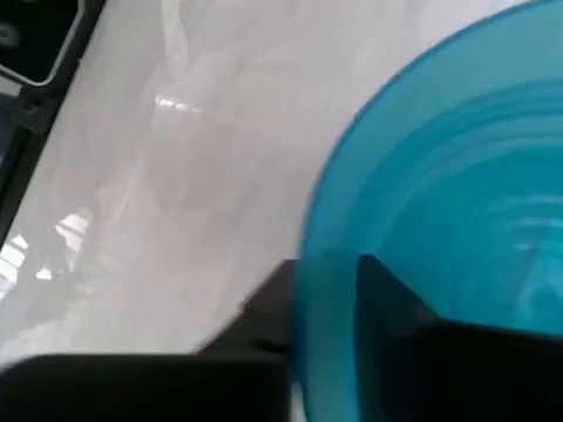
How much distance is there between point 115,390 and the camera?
0.04 meters

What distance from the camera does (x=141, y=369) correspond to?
36mm

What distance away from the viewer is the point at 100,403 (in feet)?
0.12

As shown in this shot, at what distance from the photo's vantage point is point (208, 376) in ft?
0.12

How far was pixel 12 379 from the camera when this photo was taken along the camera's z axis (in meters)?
0.04

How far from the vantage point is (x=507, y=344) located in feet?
0.13

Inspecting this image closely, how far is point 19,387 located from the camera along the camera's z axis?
3.6cm
